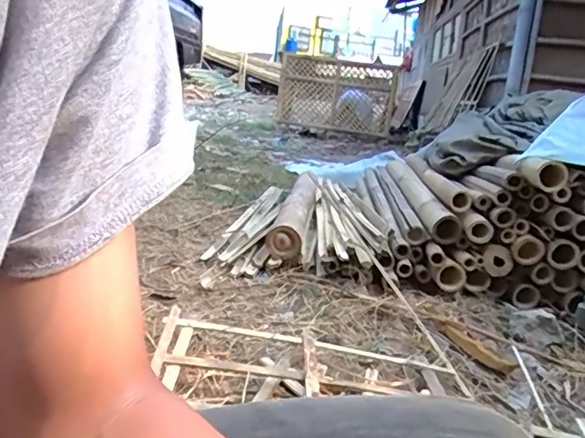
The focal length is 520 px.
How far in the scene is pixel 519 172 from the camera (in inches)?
49.70

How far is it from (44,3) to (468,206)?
1217mm

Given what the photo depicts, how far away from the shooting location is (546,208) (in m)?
1.24

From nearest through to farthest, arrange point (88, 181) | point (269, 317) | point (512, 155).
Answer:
point (88, 181) < point (269, 317) < point (512, 155)

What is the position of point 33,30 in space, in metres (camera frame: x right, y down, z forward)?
(-0.090, -0.066, 0.180)

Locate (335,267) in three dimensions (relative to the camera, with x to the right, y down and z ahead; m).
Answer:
(0.105, 0.118, 1.260)

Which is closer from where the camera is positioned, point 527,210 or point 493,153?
point 527,210

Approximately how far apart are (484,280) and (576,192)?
30.3 cm

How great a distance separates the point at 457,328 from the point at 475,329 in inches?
1.51

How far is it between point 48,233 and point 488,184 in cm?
129.9

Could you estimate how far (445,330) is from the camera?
1.09 metres

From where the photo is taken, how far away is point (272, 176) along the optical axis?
97.33 inches

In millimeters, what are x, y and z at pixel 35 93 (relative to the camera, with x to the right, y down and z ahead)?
(-92, -45, 185)

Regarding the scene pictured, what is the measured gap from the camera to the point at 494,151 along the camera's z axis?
1480mm

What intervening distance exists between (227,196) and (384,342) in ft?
4.23

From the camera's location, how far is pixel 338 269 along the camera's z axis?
1.26m

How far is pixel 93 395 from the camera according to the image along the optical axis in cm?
23.0

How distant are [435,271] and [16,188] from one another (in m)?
1.17

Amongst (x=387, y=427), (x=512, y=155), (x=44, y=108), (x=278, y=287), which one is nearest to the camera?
(x=44, y=108)

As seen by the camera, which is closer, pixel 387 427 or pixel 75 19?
pixel 75 19

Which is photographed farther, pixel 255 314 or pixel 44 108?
pixel 255 314

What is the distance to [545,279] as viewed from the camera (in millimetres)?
1274

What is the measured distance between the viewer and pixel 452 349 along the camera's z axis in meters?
1.03
